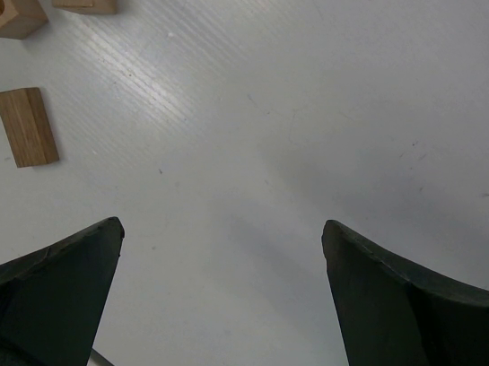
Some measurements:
- the block @ (x=21, y=108) z-depth: 26.5 cm
- width of the block @ (x=21, y=108) in scene: 3.3 cm
- max dimension of the block @ (x=21, y=108): 5.8 cm
